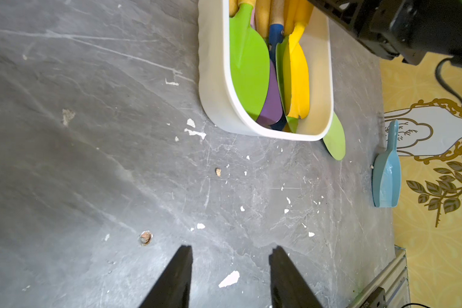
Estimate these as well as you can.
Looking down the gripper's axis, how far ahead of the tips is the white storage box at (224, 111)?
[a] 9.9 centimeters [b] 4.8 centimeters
a
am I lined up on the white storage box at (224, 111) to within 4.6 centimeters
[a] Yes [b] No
a
